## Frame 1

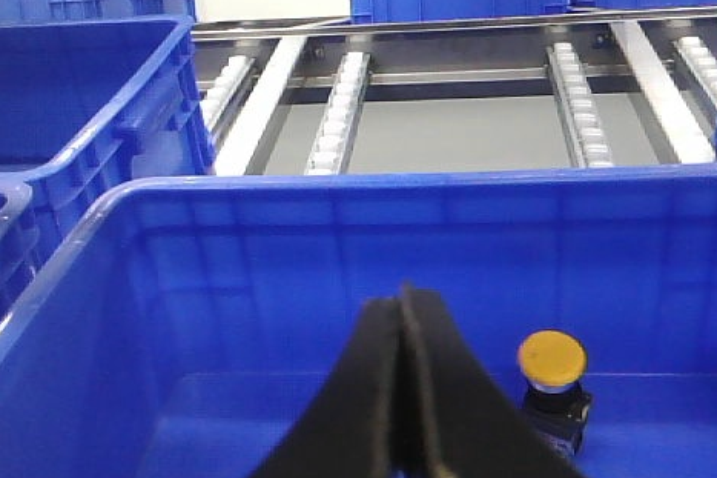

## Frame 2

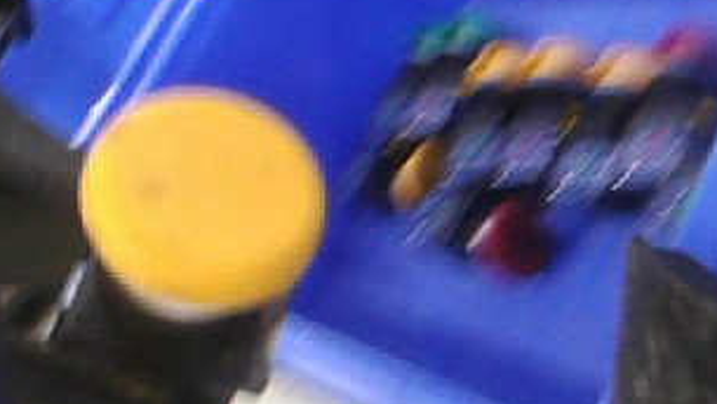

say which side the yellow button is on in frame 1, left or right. right
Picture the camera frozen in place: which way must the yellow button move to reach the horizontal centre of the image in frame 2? right
